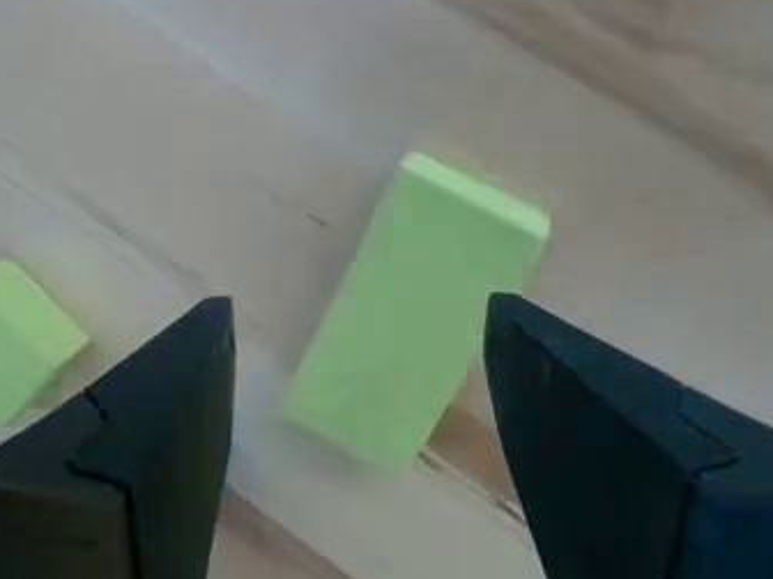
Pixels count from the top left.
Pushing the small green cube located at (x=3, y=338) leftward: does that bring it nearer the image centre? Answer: no
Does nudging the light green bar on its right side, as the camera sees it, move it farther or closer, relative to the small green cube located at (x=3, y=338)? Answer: closer
